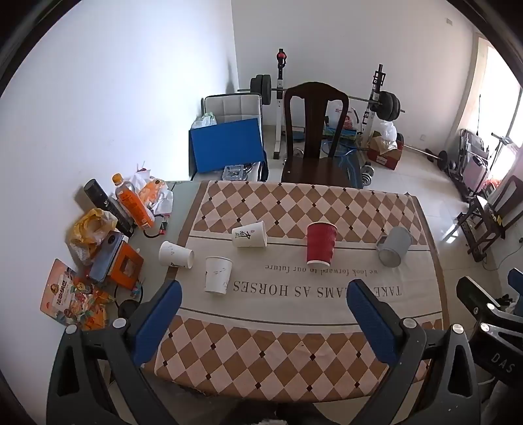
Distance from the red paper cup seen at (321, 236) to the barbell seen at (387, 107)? 1.844 m.
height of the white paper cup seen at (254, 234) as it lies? 0.072 m.
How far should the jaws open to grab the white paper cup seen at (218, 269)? 0.062 m.
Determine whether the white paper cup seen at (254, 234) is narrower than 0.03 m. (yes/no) No.
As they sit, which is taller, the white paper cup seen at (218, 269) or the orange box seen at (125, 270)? The orange box.
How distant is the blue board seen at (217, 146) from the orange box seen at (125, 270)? 0.936 m.
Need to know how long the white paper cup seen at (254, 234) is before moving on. 0.095 m.
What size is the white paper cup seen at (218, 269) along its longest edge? 0.090 m.
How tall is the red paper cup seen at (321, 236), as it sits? 0.084 m.
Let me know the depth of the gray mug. 0.473 m.
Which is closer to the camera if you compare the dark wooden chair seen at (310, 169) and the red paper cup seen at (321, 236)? The red paper cup.
